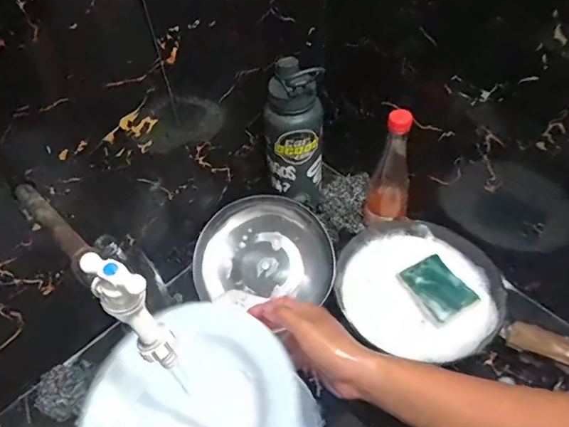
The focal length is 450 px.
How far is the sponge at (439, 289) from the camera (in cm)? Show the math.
Opposite edges: (418, 261), (459, 313)
Physical span ≈ 9.7 cm
Apparent span = √((459 − 418)² + (313 − 261)²) = 66 px
Depth = focal length × physical span ÷ apparent span = 450 × 9.7 ÷ 66 = 66.1 cm
